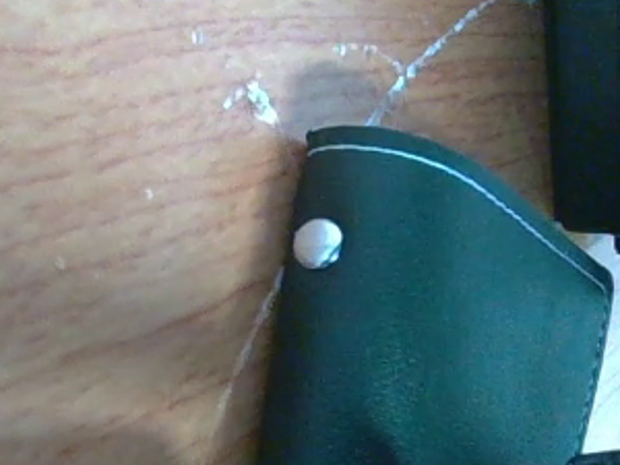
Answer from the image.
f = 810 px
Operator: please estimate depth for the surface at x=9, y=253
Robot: It's about 6.9 cm away.
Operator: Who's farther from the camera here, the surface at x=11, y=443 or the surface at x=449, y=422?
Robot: The surface at x=449, y=422 is the more distant one.
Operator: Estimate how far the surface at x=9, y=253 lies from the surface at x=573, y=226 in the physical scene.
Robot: I get 12.3 cm.
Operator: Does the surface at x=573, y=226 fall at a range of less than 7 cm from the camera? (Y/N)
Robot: N
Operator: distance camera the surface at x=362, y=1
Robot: Maybe 10.9 cm.
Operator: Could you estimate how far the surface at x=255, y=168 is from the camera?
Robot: Roughly 9.3 cm from the viewpoint.
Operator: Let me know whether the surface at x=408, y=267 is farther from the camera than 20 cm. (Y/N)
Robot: N
